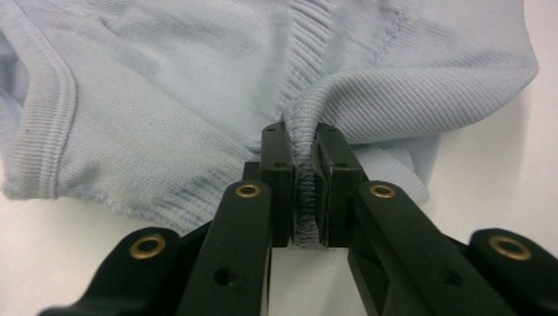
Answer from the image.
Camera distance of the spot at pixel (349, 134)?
About 117mm.
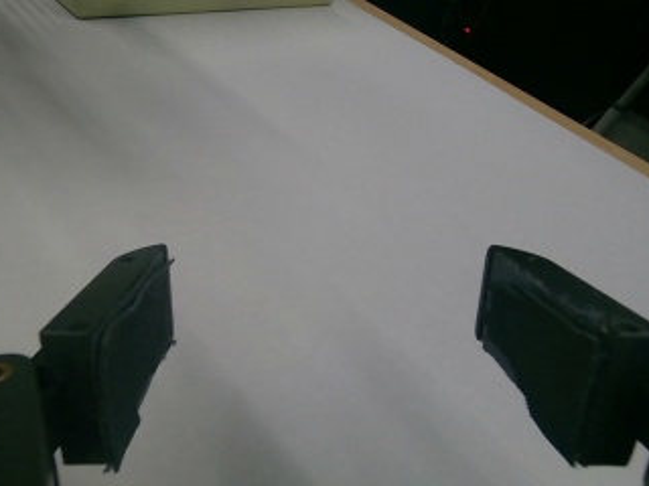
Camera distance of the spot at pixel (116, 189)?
About 187mm.
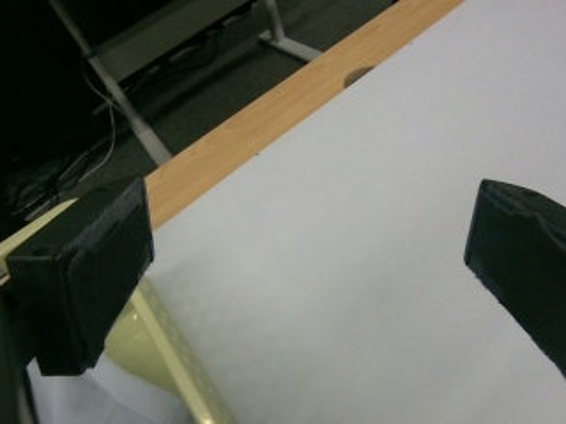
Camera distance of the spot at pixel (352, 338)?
About 225mm.
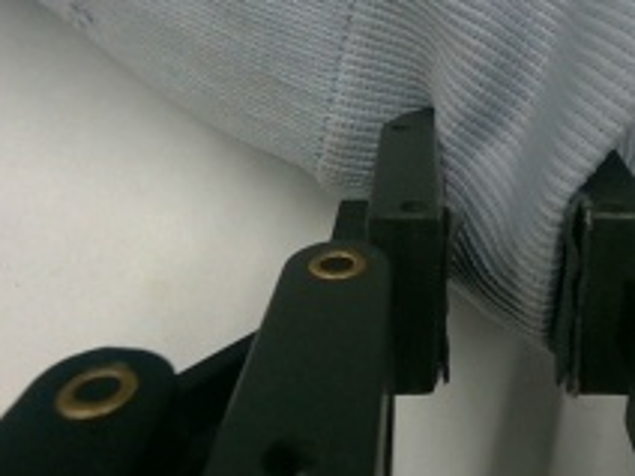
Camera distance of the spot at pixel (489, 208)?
About 90mm.
